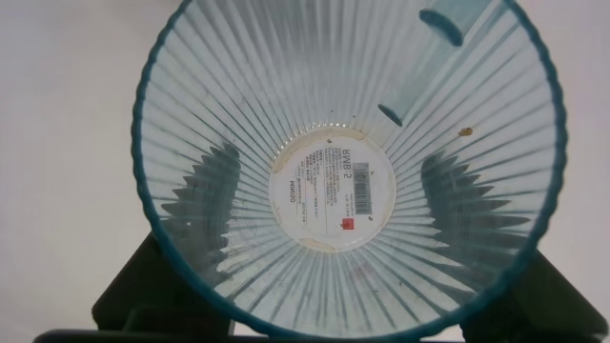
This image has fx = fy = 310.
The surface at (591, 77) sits 24 cm from the camera.
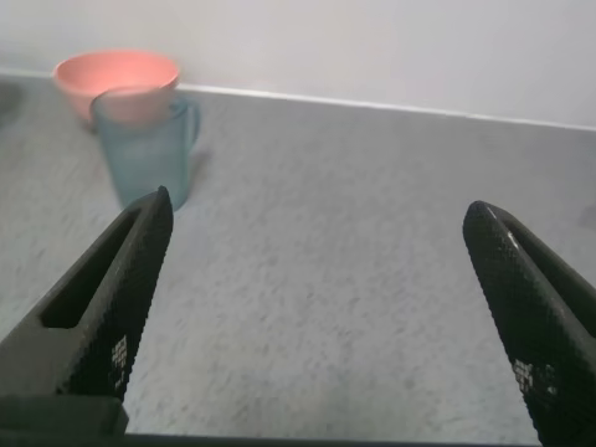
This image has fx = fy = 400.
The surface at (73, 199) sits 42 cm from the camera.
